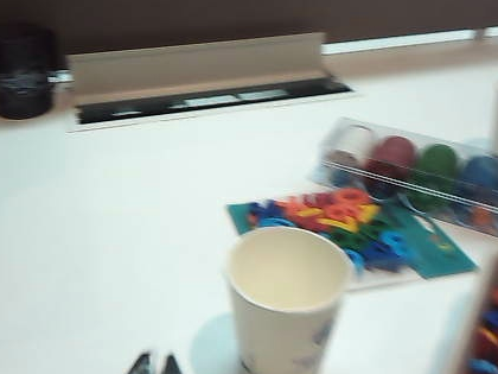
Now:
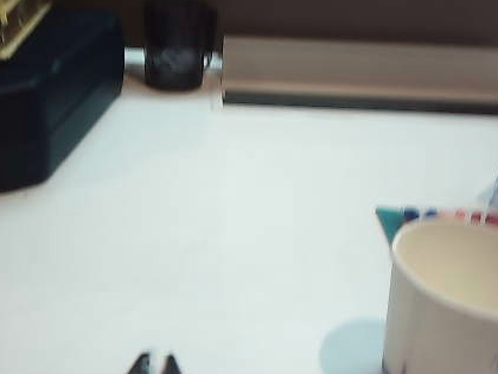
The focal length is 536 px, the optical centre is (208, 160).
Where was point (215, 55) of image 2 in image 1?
[61, 72]
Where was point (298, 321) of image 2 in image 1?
[169, 331]
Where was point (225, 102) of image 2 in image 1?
[79, 120]
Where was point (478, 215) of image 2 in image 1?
[306, 196]
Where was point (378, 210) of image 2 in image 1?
[228, 205]
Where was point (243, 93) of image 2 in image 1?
[95, 104]
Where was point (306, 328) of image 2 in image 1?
[176, 336]
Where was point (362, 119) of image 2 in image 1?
[207, 117]
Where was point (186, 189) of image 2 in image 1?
[53, 223]
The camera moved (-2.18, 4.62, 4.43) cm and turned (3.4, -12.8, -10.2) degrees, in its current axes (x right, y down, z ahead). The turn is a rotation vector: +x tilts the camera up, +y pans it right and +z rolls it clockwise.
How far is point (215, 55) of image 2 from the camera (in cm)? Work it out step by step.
In image 1: (61, 72)
Lens distortion: small
With the camera's turn undone = (61, 72) rotated by (-3.4, 12.8, 10.2) degrees = (199, 93)
Shift in y = 93 - 55 = 38 px
Pixels from centre = 93 - 160 = -67 px
Depth = (focal length * move down - pixels from centre * move ahead) / shift = (536 * 4.62 - (-67) * 4.43) / 38 = (2476.32 - (-296.81)) / 38 = 2773.13 / 38 = 73.0 cm
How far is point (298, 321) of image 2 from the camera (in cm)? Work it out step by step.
In image 1: (169, 331)
Lens distortion: small
With the camera's turn undone = (169, 331) rotated by (-3.4, 12.8, 10.2) degrees = (256, 368)
Shift in y = 368 - 321 = 47 px
Pixels from centre = 368 - 160 = 208 px
Depth = (focal length * move down - pixels from centre * move ahead) / shift = (536 * 4.62 - 208 * 4.43) / 47 = (2476.32 - 921.44) / 47 = 1554.88 / 47 = 33.1 cm
